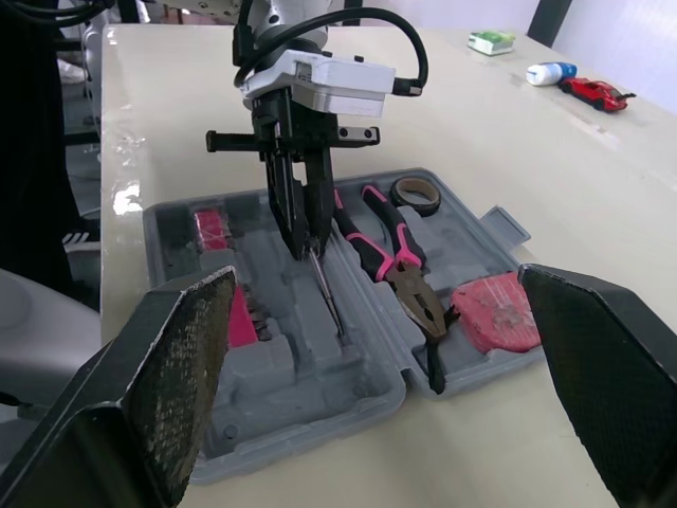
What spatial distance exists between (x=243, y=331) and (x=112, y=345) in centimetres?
17.7

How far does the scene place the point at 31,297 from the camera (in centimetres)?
37.3

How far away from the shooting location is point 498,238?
0.316 m

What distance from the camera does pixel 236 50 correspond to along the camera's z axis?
0.250m

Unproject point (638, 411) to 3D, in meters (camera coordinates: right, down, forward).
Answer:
(0.046, 0.024, 0.063)

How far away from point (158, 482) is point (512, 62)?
819mm

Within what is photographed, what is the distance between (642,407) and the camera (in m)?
0.062

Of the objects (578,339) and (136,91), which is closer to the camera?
(578,339)

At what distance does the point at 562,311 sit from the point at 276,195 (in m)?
0.212

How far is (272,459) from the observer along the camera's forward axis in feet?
0.637

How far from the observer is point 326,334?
247 mm

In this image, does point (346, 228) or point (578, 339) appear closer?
point (578, 339)

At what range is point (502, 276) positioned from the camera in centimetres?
28.5

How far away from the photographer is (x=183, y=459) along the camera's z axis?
69mm

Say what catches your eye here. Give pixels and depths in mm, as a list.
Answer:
- red tape measure (494, 309): 262 mm
- tool case (317, 415): 217 mm
- tape roll (414, 193): 353 mm

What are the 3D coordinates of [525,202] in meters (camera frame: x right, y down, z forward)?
(0.182, -0.049, 0.403)

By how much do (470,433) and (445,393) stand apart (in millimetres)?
28
